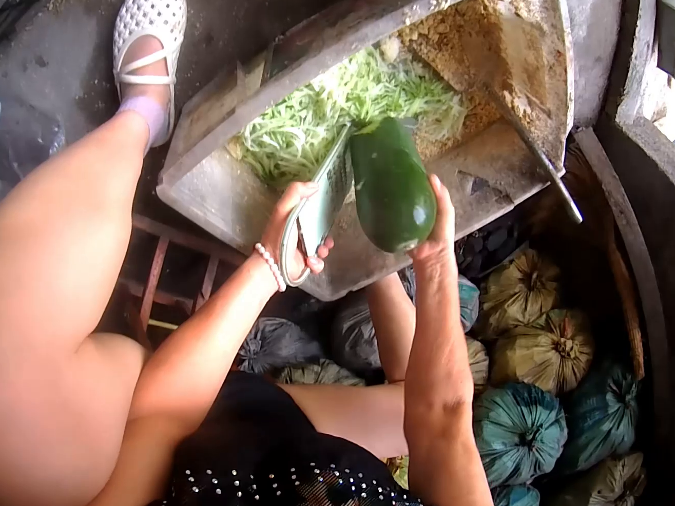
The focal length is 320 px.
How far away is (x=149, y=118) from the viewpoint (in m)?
0.27

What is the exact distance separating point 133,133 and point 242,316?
211 millimetres

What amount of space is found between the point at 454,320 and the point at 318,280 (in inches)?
9.50

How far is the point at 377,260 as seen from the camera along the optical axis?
52.5 centimetres

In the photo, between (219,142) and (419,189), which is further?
(419,189)

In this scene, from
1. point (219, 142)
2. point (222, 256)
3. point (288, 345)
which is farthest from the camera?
point (288, 345)

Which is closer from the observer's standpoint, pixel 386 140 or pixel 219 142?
pixel 219 142

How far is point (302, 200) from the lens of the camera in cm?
33.6

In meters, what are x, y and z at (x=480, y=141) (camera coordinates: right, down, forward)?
(0.275, -0.205, 0.526)

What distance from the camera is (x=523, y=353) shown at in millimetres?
773

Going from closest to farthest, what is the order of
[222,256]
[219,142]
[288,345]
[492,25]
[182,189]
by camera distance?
[219,142] → [182,189] → [492,25] → [222,256] → [288,345]

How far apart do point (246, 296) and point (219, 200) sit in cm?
12.6

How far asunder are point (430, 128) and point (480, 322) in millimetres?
728

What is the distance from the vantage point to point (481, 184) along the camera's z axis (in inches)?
19.32

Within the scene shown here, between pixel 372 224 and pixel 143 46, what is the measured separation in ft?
1.14

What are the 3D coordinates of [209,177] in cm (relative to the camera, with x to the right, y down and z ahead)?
(-15.5, -9.1, 35.2)

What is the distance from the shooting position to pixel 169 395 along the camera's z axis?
0.719 feet

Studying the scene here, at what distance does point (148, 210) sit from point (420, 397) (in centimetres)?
53.0

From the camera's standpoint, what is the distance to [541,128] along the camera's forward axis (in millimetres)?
408

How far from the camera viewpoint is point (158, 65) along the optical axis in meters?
0.27

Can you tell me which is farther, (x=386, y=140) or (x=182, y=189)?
(x=386, y=140)

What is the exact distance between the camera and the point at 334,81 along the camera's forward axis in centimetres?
36.3

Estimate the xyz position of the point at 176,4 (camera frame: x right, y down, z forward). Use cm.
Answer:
(-17.4, -27.8, 23.6)
